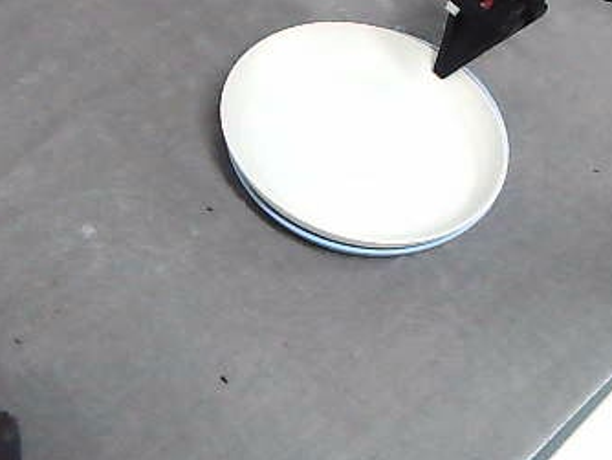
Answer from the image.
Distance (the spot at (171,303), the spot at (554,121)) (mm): 322
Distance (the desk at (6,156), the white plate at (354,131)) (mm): 238
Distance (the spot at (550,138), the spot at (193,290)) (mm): 293
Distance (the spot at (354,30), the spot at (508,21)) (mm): 119
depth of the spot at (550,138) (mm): 622
